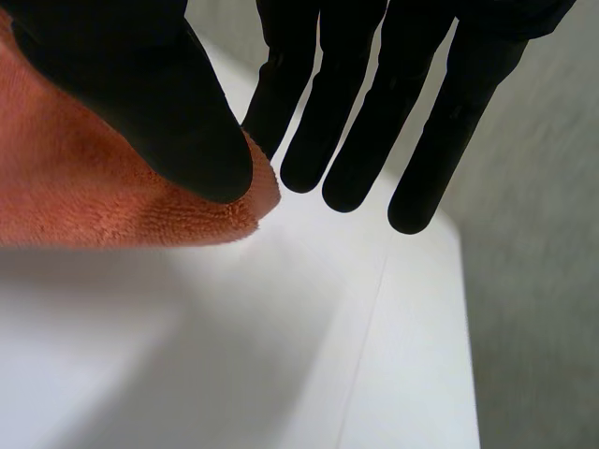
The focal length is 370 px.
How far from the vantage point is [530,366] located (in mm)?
772

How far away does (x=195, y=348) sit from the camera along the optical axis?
245 millimetres

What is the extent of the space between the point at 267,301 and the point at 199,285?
0.058 meters

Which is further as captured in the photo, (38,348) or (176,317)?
(176,317)

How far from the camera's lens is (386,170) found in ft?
2.280

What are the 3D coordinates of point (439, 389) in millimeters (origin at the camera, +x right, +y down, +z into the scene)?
(132, 156, 338)

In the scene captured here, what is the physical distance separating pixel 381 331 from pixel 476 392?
0.669 meters

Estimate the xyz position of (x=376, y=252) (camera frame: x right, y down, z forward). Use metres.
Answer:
(0.100, 0.038, 0.457)

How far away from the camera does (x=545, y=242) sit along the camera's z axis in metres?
0.655

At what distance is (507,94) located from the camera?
1.900 feet

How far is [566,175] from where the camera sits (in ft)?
1.965

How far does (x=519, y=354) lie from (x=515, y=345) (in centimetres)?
2.3

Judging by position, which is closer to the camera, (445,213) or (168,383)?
(168,383)

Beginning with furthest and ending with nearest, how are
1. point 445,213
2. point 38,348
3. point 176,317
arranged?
point 445,213, point 176,317, point 38,348

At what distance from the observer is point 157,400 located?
0.690 ft

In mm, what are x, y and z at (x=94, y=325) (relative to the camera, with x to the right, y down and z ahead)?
(-122, 63, 221)

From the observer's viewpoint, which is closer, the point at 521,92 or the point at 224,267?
the point at 224,267

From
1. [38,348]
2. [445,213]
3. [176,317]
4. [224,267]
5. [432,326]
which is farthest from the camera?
[445,213]

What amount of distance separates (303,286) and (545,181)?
50.8 centimetres

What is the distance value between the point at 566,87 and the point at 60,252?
67.9 centimetres

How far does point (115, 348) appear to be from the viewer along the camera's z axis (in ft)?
0.716

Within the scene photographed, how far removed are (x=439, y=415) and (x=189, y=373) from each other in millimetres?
220

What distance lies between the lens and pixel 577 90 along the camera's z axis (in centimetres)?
54.7
